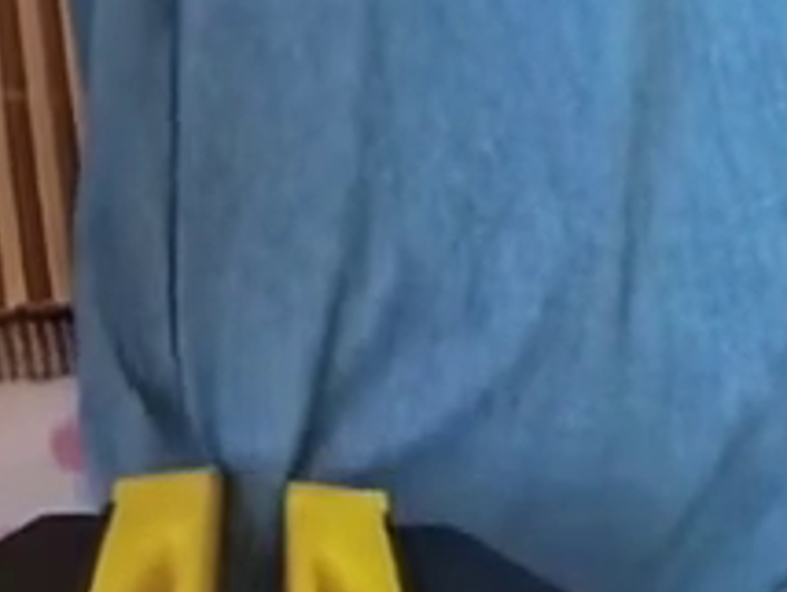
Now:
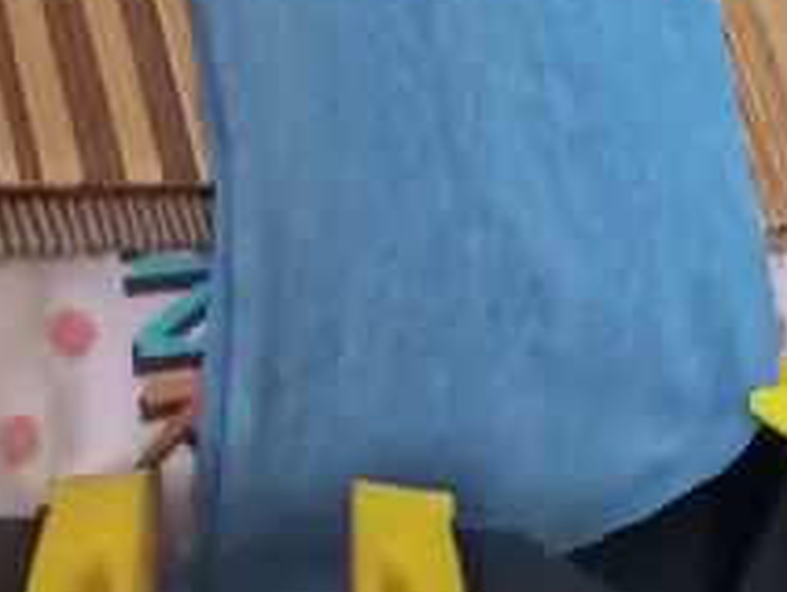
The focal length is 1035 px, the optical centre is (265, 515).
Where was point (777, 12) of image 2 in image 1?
out of view
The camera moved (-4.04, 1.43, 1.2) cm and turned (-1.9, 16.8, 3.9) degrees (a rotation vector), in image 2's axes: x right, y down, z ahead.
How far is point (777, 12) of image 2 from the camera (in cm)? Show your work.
Same point in image 1: out of view, so can't triangulate
Depth ≈ 56.4 cm
